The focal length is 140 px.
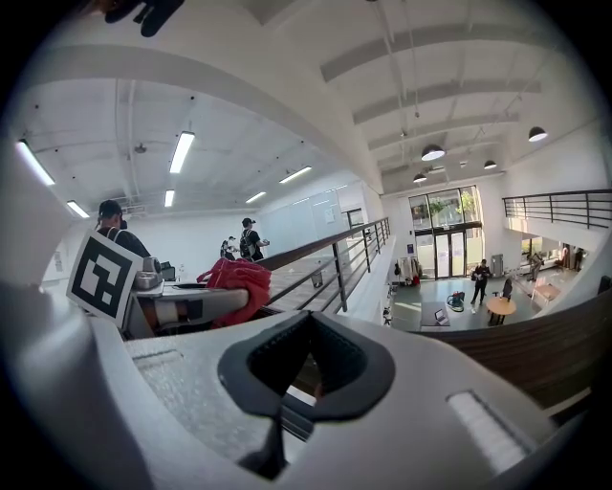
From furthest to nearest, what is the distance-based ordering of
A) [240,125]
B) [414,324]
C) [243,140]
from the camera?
[414,324], [243,140], [240,125]

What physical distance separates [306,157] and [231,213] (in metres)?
3.975

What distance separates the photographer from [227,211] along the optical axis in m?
5.574

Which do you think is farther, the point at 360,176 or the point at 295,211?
the point at 295,211

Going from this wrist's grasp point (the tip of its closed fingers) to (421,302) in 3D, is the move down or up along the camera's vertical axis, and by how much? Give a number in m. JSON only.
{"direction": "down", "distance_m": 2.396}

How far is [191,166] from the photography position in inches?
122.77

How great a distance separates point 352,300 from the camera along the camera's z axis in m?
1.688

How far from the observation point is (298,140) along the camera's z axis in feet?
11.529

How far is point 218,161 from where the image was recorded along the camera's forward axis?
344.1 cm

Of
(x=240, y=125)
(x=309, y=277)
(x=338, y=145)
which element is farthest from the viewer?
(x=240, y=125)

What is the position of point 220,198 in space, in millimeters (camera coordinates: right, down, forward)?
(-3704, -1733, 5232)

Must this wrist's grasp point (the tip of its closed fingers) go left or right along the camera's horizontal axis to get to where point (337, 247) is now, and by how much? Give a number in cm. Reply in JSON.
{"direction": "right", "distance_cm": 27.9}

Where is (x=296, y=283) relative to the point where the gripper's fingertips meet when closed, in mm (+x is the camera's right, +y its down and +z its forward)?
(-86, 237, 841)

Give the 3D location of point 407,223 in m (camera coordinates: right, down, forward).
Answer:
(4.566, -0.815, 6.016)

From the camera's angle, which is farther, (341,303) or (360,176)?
(360,176)

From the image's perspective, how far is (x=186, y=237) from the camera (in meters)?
4.486

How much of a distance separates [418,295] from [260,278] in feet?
23.581

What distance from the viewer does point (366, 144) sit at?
3.878 m

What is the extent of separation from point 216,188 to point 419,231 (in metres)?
9.058

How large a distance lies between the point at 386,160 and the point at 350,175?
2.177 meters

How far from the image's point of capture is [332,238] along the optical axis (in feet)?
4.646

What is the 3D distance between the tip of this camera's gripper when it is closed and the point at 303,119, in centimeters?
151.4

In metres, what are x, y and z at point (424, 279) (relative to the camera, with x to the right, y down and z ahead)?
(5.701, 1.971, 6.032)

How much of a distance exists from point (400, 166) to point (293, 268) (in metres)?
6.364

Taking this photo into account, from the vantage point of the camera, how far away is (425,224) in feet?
18.696

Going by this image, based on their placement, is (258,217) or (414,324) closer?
(414,324)

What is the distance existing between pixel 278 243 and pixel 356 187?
394.2 centimetres
